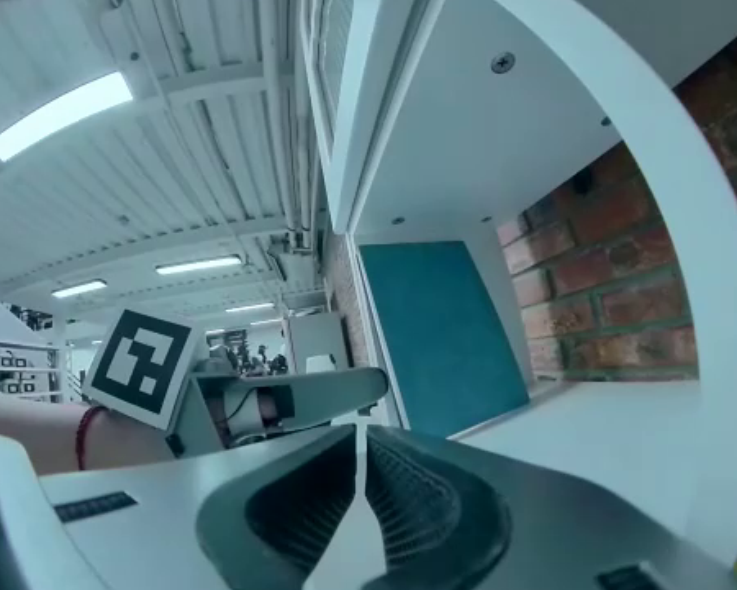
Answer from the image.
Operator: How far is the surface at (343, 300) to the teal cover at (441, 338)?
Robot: Somewhere around 209.4 centimeters.
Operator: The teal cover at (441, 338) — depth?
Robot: 23.8 centimeters or so.
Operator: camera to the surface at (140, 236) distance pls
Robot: It's roughly 239.4 centimeters from the lens.
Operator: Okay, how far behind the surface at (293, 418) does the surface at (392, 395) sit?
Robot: The surface at (392, 395) is 12.1 centimeters farther back.
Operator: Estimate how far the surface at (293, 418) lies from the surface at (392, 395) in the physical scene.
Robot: I get 14.4 centimeters.
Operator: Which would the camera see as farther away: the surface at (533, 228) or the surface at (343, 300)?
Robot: The surface at (343, 300) is more distant.
